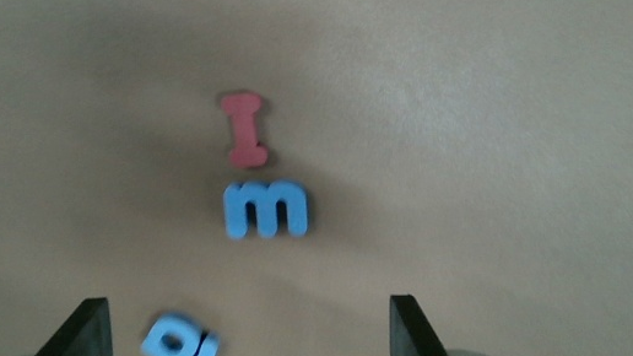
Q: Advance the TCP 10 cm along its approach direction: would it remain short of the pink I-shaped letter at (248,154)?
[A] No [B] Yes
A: A
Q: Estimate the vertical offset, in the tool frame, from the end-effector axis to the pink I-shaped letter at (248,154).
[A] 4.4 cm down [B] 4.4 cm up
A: B
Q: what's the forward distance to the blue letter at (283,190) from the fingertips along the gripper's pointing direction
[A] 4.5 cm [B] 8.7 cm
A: A
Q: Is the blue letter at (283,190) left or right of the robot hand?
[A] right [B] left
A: A
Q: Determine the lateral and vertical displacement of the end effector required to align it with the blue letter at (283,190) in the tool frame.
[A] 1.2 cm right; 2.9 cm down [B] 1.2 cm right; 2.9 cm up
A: B
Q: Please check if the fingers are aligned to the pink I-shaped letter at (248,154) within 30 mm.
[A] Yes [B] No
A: B
